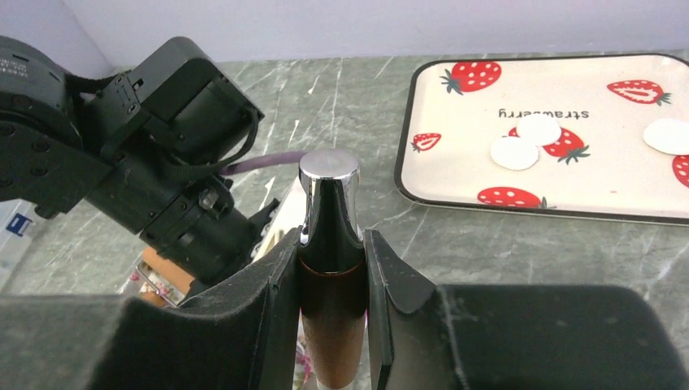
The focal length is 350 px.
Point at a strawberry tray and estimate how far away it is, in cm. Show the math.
Position in the image: (599, 176)
Endpoints: (400, 139), (643, 139)
Size in pixels = 643 - 400 = 243 px
Physical size ~ 28.5 cm
Depth = focal length * physical size / size in pixels = 350 * 28.5 / 243 = 41.0 cm
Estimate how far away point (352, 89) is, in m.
0.570
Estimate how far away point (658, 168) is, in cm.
38.4
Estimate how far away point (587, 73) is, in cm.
48.5
